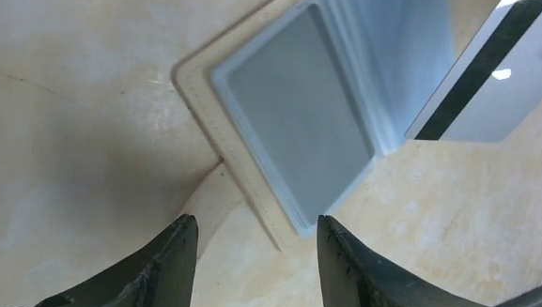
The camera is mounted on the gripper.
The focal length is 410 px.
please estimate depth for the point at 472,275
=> ~34.3 cm
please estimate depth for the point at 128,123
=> ~13.7 cm
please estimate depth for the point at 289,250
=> ~20.1 cm
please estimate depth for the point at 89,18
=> ~12.3 cm
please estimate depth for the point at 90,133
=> ~13.1 cm
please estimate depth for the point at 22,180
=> ~12.1 cm
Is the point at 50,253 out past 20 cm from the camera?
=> nope
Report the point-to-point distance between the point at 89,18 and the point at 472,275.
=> ~34.6 cm
